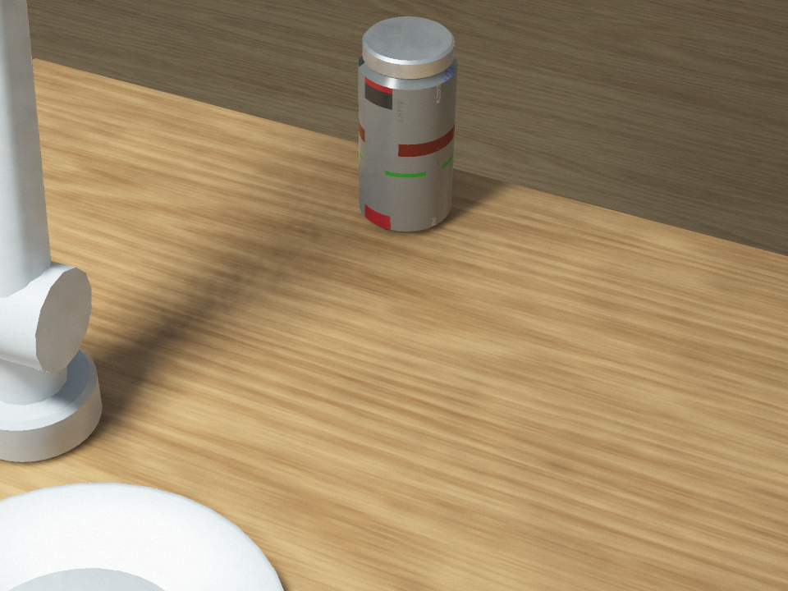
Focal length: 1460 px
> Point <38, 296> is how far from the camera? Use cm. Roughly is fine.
83
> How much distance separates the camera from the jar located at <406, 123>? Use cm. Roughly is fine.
101
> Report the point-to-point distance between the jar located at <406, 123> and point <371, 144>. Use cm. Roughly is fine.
4
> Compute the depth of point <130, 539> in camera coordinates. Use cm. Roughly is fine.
84
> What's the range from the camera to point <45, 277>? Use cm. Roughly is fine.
84
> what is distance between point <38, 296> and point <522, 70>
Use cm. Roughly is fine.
181
